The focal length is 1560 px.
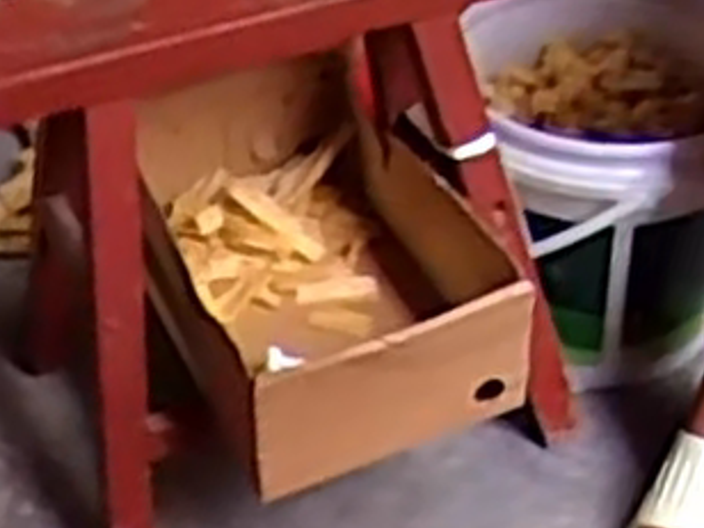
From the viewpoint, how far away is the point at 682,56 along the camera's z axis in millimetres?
1304

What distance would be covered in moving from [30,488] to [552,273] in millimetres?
450

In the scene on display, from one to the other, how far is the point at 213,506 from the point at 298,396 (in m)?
0.174

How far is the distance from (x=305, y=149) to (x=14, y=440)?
341 millimetres

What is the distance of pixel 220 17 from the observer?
1.026 metres

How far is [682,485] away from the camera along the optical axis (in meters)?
1.211

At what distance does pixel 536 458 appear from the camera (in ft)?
4.188

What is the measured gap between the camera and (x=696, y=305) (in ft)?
4.057

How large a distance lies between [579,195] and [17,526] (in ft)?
1.665

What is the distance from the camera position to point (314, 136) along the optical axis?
51.02 inches

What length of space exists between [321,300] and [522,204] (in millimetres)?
172

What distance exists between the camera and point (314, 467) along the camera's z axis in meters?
1.102

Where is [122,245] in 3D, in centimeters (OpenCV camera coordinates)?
(-16.0, -1.3, 108.3)

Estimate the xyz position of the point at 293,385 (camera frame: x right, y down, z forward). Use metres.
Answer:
(-0.039, 0.080, 1.039)

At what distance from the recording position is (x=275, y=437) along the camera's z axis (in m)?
1.067

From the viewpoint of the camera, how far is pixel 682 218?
1205mm

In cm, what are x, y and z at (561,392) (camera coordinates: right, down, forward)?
(16.8, 10.3, 128.0)
